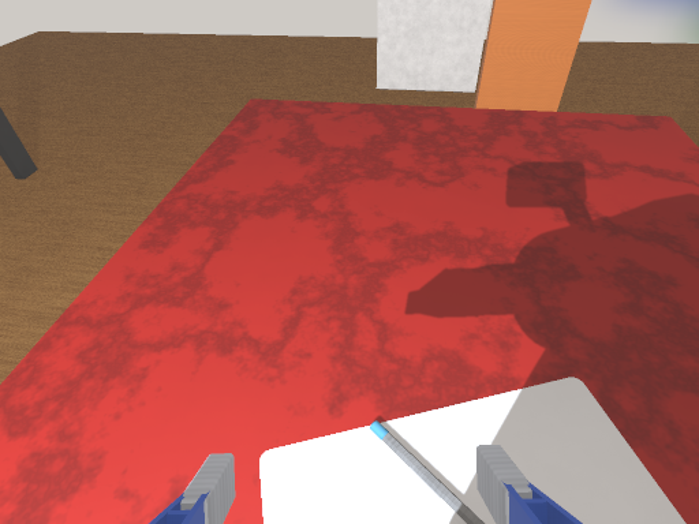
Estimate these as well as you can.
**Question:** Distance from camera to the spot at x=604, y=513: does it exceed 69 cm?
**Answer:** no

**Question:** What depth would a depth sensor at the camera report for the pencil near x=425, y=474?
**Answer:** 30.1 cm

**Question:** What is the direct line distance between the spot at x=604, y=513 and the spot at x=225, y=295?
**Answer:** 37.3 cm

